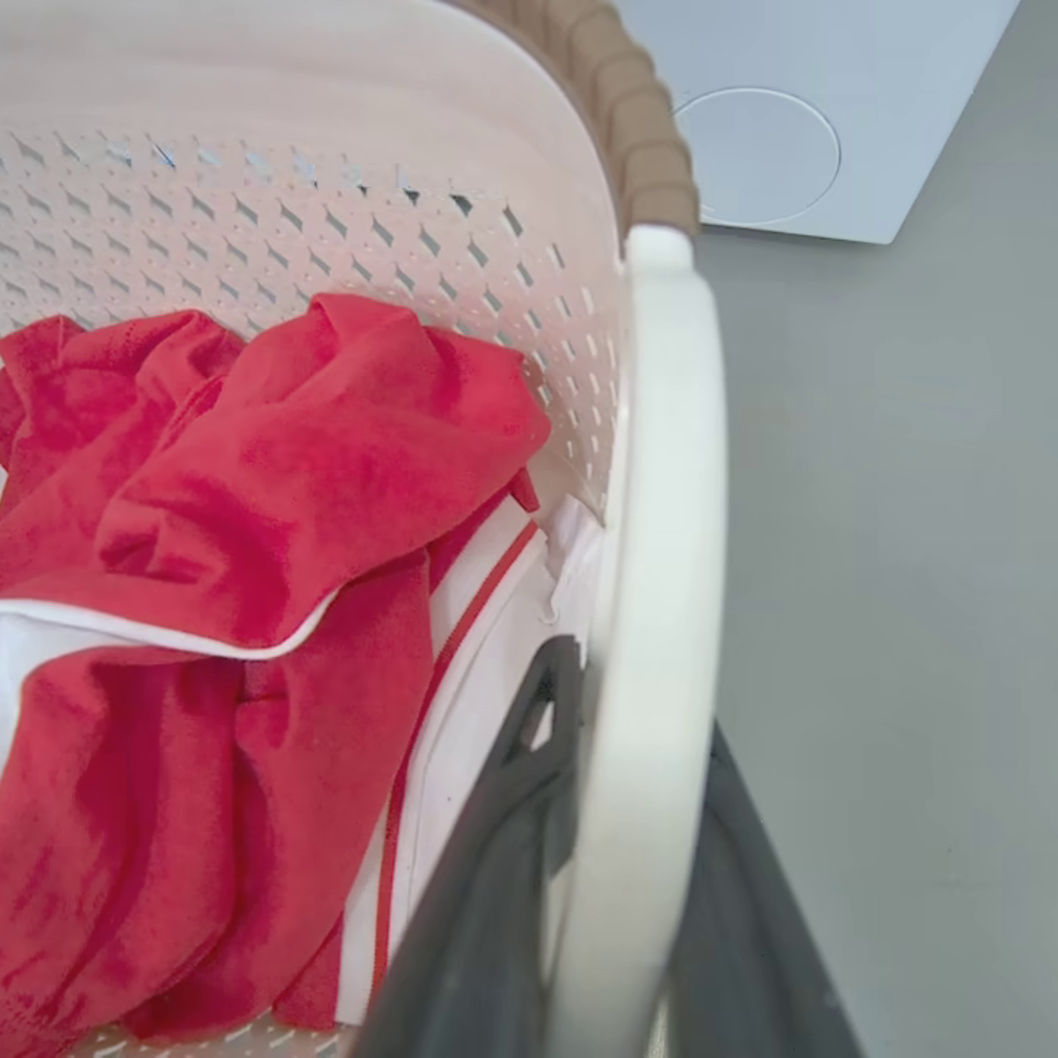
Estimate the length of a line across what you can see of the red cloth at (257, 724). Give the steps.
Physical size ~ 18.0 cm
Edge pixels: (247, 348), (265, 1007)
Size in the image = sqrt((265 - 247)**2 + (1007 - 348)**2) = 659 px
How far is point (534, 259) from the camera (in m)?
0.16
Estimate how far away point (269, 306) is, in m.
0.21
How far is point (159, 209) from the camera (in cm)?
18.1
